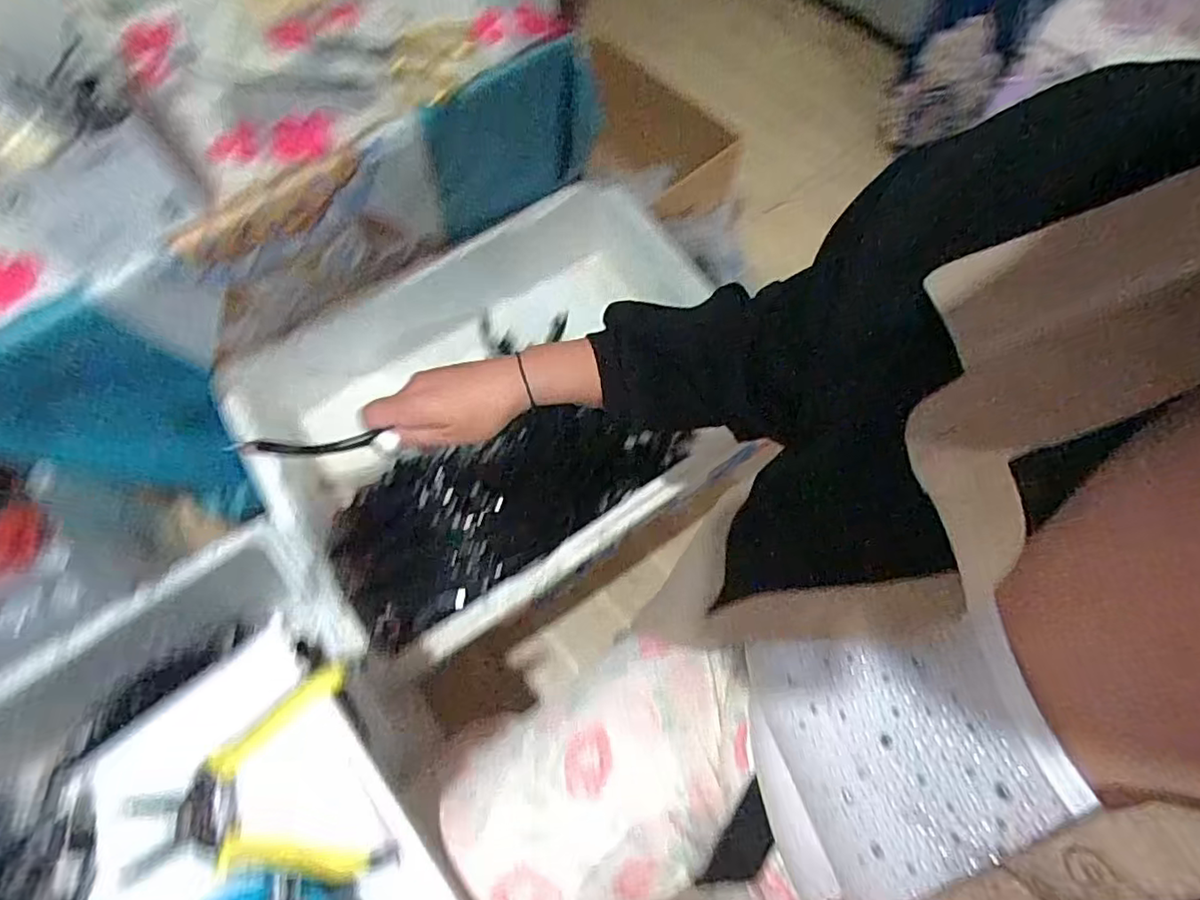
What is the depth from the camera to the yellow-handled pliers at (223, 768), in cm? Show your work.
Edges: (130, 864), (393, 862)
Physical size parallel to the image plane: about 15.9 cm
Apparent size = sqrt((393 - 130)^2 + (864 - 862)^2) = 263 px
Focal length: about 600 px
Distance from the camera = focal length * physical size / apparent size = 600 * 15.9 / 263 = 36.3 cm
